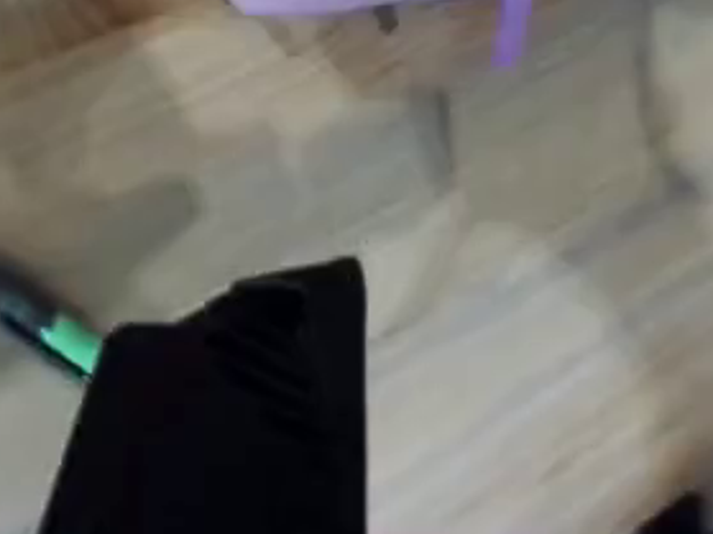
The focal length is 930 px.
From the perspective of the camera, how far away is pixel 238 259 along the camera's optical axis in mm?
313

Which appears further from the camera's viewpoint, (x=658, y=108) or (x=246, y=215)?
(x=658, y=108)

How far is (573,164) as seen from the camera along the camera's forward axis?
0.380 m

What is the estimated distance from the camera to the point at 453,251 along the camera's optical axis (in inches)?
14.19

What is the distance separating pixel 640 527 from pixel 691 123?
0.206m

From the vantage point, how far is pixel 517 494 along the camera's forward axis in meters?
0.420

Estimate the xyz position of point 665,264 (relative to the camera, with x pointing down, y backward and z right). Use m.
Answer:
(-0.001, -0.428, 0.142)

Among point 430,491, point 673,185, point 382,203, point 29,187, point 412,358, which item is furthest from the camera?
point 673,185

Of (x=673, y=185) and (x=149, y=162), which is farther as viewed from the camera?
(x=673, y=185)

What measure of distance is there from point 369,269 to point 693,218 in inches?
6.97

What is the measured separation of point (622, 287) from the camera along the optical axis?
1.368ft

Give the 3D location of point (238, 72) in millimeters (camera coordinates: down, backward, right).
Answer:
(-62, -293, -37)

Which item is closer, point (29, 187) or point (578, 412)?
point (29, 187)

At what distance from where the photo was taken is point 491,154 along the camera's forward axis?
0.356 metres

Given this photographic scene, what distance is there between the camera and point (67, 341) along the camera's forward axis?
28.0cm

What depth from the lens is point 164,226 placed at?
29.6 centimetres

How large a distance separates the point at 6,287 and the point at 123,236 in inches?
1.51

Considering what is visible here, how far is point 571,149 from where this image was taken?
377mm

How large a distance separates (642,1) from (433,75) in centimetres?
10.6

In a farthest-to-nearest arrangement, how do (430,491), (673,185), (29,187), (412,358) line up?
(673,185) → (430,491) → (412,358) → (29,187)

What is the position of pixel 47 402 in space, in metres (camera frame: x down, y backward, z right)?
(0.042, -0.293, -0.096)

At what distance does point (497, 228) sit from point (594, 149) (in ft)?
0.186

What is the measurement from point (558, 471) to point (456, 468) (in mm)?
62
